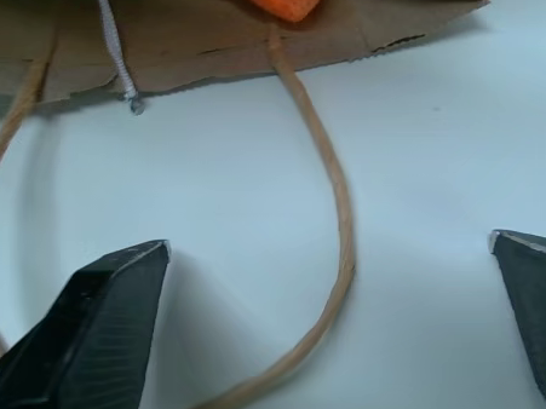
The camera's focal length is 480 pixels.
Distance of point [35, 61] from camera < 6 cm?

nope

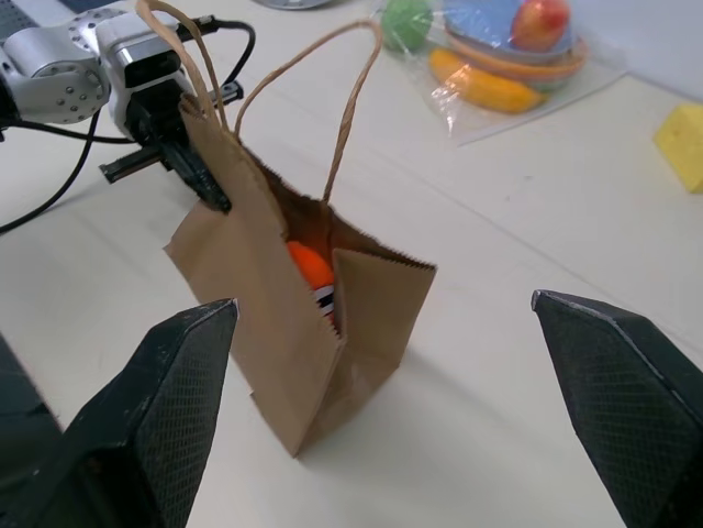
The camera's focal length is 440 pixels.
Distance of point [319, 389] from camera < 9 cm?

nope

